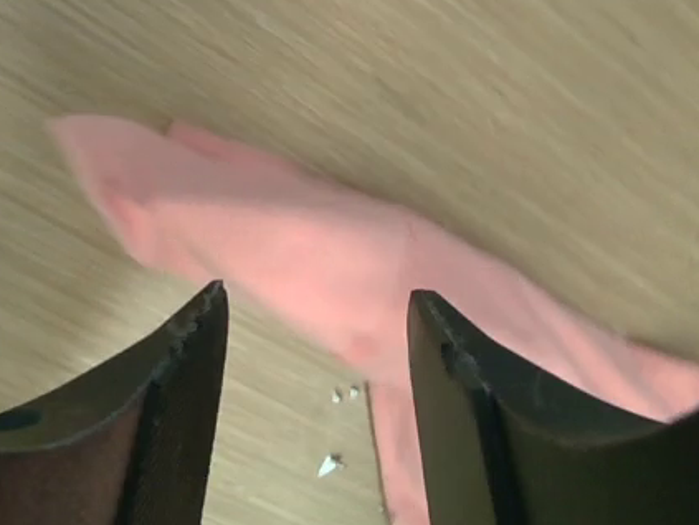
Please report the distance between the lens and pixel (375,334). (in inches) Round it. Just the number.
14
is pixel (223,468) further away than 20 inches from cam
no
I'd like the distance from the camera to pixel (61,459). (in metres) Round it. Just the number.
0.05
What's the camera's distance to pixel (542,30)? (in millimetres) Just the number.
392
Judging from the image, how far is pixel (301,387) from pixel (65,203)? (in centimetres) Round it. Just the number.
16
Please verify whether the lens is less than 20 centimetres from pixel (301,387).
no
